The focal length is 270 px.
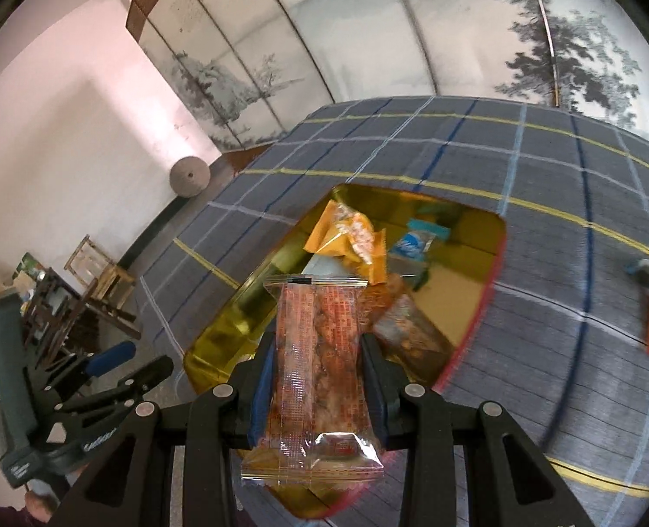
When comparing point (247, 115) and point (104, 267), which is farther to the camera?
point (104, 267)

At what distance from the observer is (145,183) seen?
2.404 meters

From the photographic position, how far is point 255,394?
0.074 metres

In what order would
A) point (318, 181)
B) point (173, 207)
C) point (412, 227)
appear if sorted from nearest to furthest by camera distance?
point (412, 227), point (318, 181), point (173, 207)

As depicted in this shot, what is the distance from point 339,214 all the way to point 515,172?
23.1 cm

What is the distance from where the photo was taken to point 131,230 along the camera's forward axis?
2.452 metres

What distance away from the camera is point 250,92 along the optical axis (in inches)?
52.78

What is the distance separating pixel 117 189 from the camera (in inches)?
86.62

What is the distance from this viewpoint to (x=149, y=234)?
2589mm

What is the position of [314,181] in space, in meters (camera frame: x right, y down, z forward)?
(-0.015, -0.126, 0.402)

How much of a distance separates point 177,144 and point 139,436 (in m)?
3.236

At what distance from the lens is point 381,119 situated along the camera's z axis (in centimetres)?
47.4

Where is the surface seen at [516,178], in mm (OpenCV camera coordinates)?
(223, -100, 243)

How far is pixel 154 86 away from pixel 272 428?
11.017ft

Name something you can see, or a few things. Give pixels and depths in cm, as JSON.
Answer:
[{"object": "gold tin", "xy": [228, 337], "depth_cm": 23.6}, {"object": "orange bag", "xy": [350, 237], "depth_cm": 20.1}]

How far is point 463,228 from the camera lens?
20.3 centimetres

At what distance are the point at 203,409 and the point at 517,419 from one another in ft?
0.585

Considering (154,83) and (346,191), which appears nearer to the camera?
(346,191)
